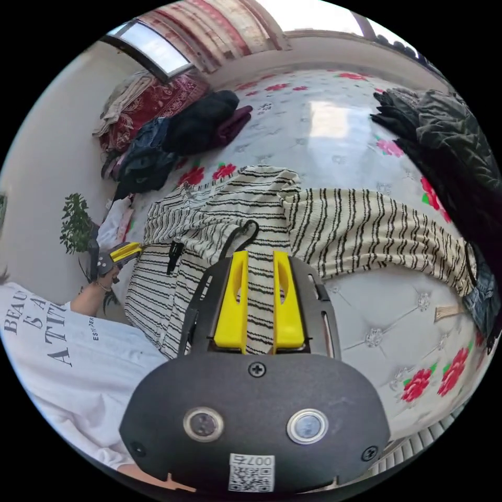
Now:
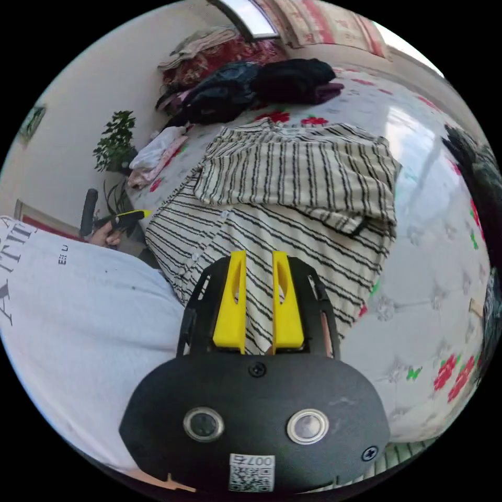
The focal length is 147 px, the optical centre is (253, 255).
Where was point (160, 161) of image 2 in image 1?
[117, 239]
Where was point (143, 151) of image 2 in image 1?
[101, 232]
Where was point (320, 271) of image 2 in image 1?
hidden
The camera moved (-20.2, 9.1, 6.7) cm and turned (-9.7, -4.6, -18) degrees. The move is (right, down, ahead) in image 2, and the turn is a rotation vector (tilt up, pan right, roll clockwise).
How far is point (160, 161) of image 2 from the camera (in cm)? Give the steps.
In image 1: (117, 239)
Lens distortion: too large to triangulate
Depth by eye ≈ 74.3 cm
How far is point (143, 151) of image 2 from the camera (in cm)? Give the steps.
In image 1: (101, 232)
Lens distortion: too large to triangulate
Depth by eye ≈ 71.5 cm
